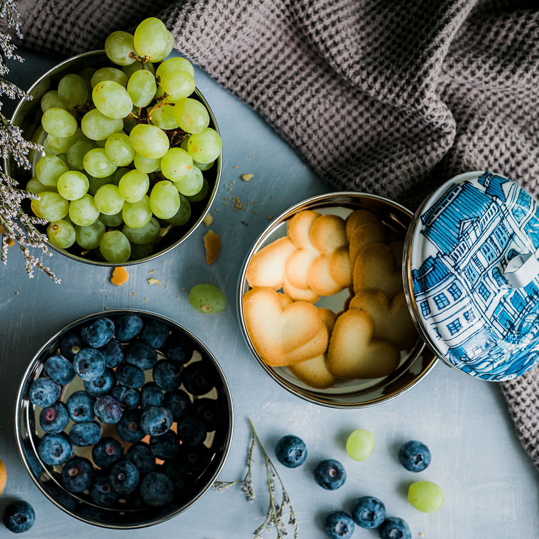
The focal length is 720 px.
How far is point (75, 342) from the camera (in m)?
0.36
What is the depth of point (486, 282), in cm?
34.8
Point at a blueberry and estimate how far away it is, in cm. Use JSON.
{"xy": [55, 449], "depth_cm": 35.9}
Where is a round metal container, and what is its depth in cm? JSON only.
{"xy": [82, 499], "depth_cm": 36.4}
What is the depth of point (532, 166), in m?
0.39
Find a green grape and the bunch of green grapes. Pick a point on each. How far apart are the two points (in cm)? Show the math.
Green grape: at (152, 40), depth ≈ 32.3 cm
Bunch of green grapes: at (123, 148), depth ≈ 32.3 cm
Gap across the image ≈ 5.1 cm
Depth gap = 32.3 - 32.3 = 0.0 cm
Distance = sqrt(gap across the image^2 + depth gap^2) = sqrt(5.1^2 + 0.0^2) = 5.1 cm
